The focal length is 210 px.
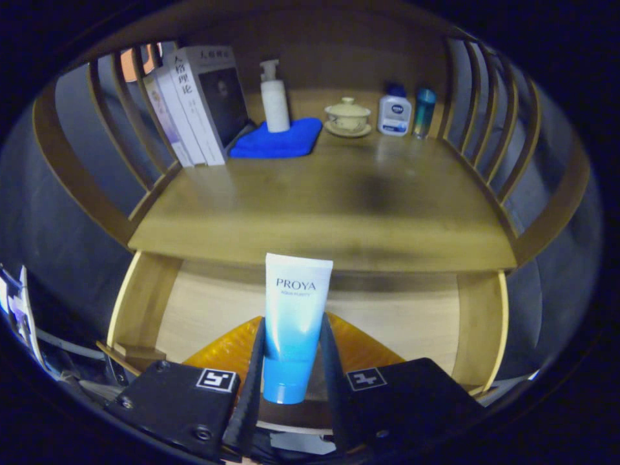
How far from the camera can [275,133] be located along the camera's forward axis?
1.120 ft

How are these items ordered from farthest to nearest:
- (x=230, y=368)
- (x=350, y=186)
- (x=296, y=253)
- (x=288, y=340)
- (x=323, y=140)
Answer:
1. (x=323, y=140)
2. (x=350, y=186)
3. (x=296, y=253)
4. (x=288, y=340)
5. (x=230, y=368)

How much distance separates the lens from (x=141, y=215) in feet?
0.78

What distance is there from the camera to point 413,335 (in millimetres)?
228

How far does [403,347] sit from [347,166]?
30.3 centimetres

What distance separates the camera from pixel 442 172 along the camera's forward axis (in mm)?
277

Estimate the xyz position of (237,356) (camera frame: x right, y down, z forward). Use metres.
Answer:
(-0.035, 0.072, 0.082)

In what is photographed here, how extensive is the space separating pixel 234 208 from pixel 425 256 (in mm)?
225

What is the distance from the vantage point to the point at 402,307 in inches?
10.18

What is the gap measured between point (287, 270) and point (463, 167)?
0.38 metres

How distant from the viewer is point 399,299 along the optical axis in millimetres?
266

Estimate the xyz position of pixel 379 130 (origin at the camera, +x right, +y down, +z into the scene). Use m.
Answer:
(0.142, -0.233, 0.350)

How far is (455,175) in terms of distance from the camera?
272 millimetres

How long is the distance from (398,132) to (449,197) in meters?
0.20

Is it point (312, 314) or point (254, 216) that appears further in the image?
point (254, 216)

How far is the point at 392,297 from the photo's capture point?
0.27 metres

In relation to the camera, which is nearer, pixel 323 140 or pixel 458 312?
pixel 458 312
